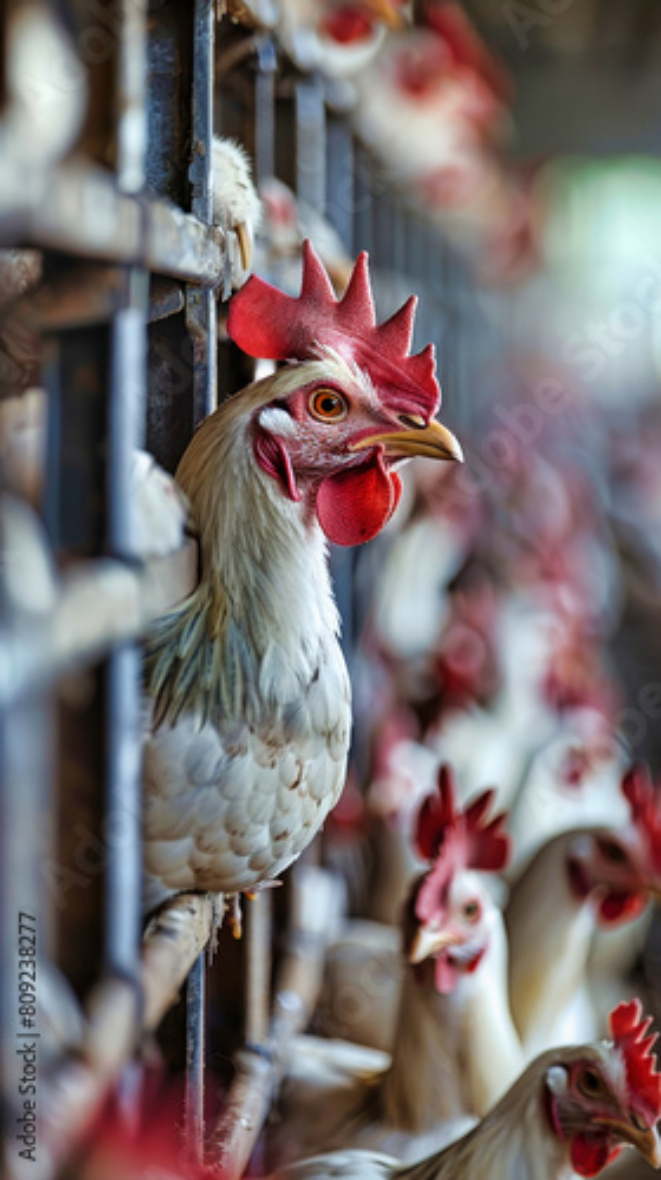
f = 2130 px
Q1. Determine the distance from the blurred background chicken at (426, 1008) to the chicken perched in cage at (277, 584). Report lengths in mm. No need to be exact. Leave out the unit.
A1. 317

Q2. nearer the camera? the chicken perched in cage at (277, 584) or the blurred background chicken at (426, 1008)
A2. chicken perched in cage

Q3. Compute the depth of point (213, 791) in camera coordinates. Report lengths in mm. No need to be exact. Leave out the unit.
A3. 731

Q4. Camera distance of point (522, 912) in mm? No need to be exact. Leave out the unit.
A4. 1140

